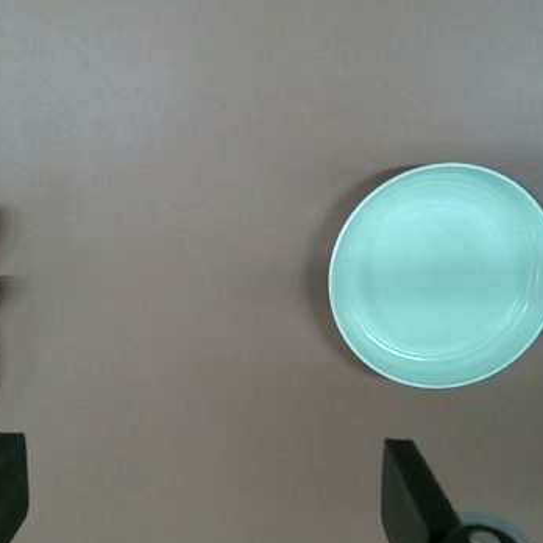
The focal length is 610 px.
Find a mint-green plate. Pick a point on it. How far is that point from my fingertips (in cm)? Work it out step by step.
Where the fingertips would meet: at (205, 472), depth ≈ 16.4 cm
Mint-green plate: at (445, 267), depth ≈ 53.4 cm
Forward = object depth - fingertip depth = 53.4 - 16.4 = 37.0 cm
Right of the fingertips ≈ 18.9 cm
Down from the fingertips ≈ -4.1 cm
Distance = sqrt(forward^2 + right^2 + down^2) = sqrt(37.0^2 + 18.9^2 + (-4.1)^2) = 41.7 cm
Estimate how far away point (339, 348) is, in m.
0.552
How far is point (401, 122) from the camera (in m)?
0.515
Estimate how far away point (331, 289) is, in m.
0.514
